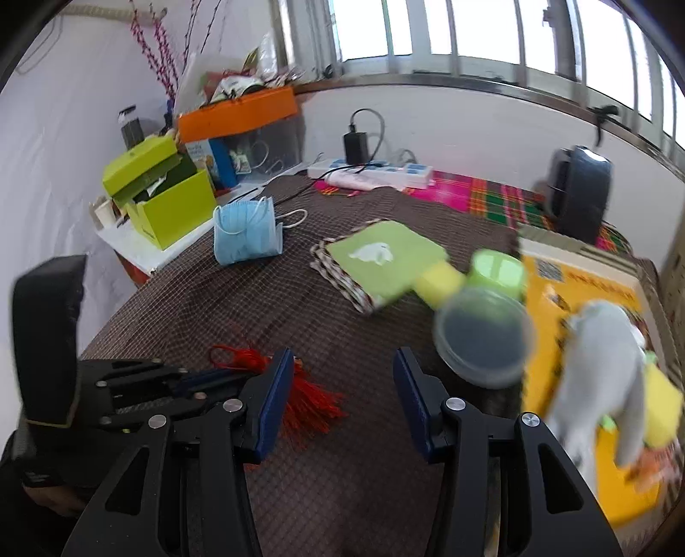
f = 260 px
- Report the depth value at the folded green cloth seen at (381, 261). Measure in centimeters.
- 26 cm.
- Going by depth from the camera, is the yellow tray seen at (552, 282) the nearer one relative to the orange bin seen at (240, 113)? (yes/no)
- Yes.
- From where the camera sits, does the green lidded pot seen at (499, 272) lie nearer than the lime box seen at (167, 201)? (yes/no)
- Yes.
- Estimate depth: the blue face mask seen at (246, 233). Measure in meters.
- 0.30 m.
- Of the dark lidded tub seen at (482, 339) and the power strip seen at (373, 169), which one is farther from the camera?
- The power strip.
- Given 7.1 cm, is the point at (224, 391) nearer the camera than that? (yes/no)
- No.
